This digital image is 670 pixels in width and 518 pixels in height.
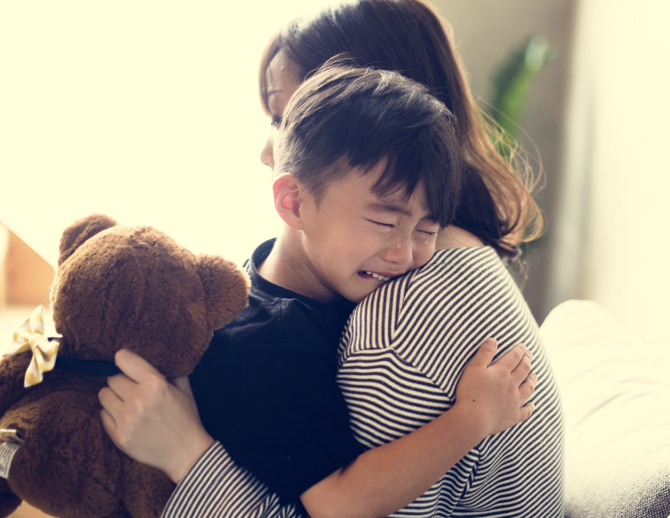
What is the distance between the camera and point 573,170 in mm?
2211

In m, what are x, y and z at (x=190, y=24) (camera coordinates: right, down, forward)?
(-0.53, -0.86, 2.18)

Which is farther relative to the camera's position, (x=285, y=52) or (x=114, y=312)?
(x=285, y=52)

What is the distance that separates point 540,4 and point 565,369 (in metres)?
1.92

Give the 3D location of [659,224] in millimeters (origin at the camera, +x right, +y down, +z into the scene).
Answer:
(851, -91, 1476)

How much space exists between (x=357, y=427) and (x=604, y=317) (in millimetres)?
786

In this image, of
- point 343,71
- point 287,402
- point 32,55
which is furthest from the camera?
point 32,55

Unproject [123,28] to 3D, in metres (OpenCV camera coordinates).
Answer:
(-0.76, -0.83, 2.15)

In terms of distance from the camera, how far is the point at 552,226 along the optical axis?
244cm

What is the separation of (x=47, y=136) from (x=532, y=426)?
2059mm

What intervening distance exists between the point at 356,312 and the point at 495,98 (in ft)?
5.75

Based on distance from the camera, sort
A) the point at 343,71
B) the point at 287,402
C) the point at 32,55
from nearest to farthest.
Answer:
the point at 287,402, the point at 343,71, the point at 32,55

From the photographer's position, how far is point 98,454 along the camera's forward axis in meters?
0.65

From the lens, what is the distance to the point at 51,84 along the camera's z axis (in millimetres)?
2155

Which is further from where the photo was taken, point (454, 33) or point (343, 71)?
point (454, 33)

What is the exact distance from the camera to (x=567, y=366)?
3.55 feet

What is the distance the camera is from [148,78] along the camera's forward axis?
7.21 ft

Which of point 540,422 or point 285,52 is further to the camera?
point 285,52

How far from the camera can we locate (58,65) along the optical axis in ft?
7.04

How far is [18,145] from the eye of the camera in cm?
216

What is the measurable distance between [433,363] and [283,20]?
1934 millimetres

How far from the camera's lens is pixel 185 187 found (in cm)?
229

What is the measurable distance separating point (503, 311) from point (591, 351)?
50 cm
